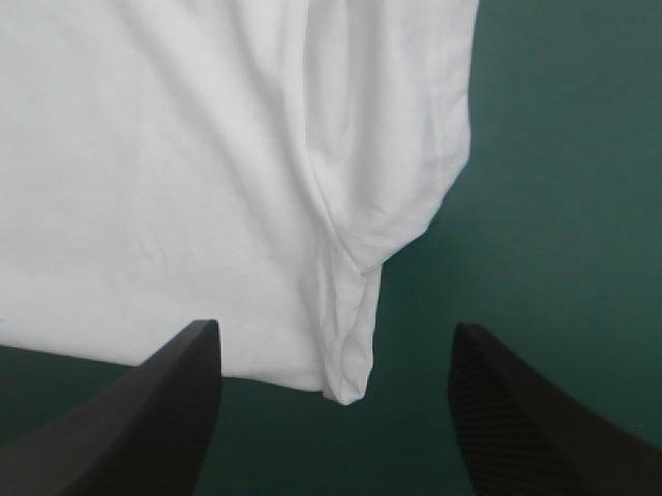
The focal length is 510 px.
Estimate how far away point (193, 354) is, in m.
0.100
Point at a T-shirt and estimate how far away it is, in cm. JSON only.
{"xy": [226, 160], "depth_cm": 24.8}
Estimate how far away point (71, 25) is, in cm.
25.1
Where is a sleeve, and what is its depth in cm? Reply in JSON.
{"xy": [387, 62], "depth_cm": 23.1}
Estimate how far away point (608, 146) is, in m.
0.232
